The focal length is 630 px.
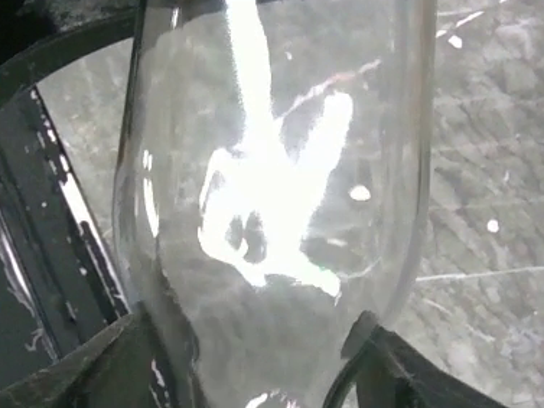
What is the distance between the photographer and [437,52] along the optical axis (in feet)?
1.253

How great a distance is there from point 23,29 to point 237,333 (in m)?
0.096

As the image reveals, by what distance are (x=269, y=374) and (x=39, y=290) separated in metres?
0.333

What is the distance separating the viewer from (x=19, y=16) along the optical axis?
0.163 m

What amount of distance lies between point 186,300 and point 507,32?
31.6cm

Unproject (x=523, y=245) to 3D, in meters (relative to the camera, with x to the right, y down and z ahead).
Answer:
(0.145, 0.024, 0.359)

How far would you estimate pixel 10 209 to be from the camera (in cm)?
43.2

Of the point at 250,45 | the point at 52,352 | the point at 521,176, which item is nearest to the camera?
the point at 250,45

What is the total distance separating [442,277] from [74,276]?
0.239m

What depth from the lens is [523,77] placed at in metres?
0.369

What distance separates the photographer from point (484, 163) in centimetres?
36.9

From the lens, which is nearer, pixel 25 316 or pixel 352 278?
pixel 352 278

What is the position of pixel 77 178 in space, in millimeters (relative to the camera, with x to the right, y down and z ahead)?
(-131, -17, 426)

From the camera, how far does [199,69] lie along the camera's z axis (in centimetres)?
12.6

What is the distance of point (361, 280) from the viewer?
127 mm

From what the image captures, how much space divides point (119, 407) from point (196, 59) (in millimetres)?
69

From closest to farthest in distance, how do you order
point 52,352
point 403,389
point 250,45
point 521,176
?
point 403,389
point 250,45
point 521,176
point 52,352

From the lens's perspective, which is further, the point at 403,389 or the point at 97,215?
the point at 97,215

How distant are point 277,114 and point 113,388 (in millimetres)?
60

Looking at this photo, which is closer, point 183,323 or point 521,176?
point 183,323

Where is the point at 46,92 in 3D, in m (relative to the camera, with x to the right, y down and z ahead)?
(-0.155, -0.076, 0.438)

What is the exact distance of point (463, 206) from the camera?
36.9 centimetres

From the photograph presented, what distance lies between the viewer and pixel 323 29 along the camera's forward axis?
125mm
